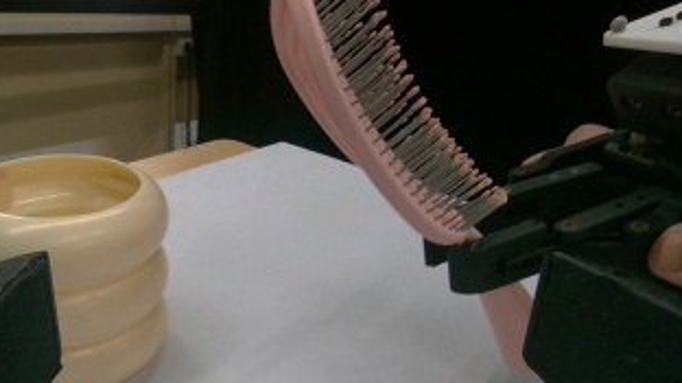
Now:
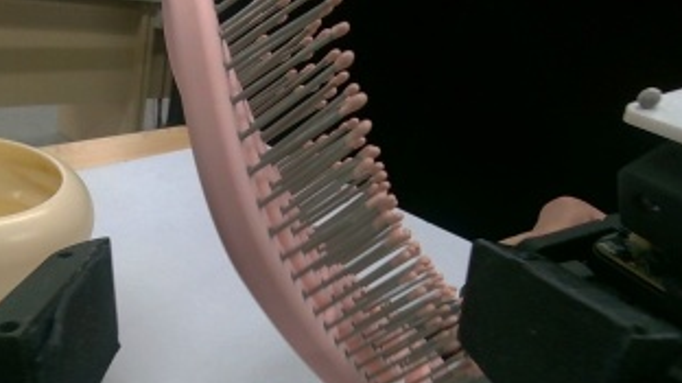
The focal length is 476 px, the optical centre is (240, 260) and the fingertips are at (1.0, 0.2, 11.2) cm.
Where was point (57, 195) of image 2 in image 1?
[136, 195]
